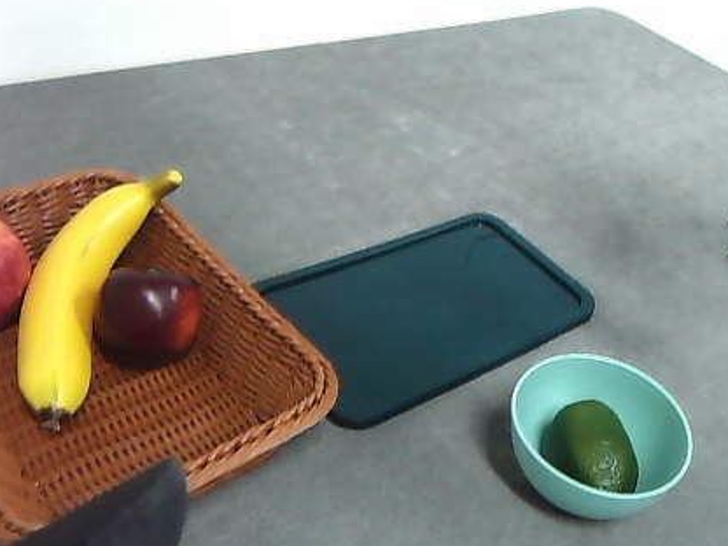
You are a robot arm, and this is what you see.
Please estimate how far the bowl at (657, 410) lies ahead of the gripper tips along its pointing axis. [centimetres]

38.1cm.

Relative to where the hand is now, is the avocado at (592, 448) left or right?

Going by the photo, right.

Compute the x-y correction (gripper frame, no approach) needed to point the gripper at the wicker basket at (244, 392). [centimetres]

Go 15.8cm to the left and 18.0cm down.

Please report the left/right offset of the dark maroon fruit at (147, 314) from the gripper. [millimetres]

Estimate: 211mm to the left.

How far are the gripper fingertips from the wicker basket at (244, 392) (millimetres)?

435mm away.

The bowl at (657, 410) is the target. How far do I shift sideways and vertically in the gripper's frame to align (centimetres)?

Move 12.0cm to the right and 20.3cm down.

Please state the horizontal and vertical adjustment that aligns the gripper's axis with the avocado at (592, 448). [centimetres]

It's 7.0cm to the right and 20.6cm down.

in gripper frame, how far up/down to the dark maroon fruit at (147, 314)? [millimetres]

You'd move 121mm down.

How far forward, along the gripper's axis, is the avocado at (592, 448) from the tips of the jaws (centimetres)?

I'd say 33.7cm.

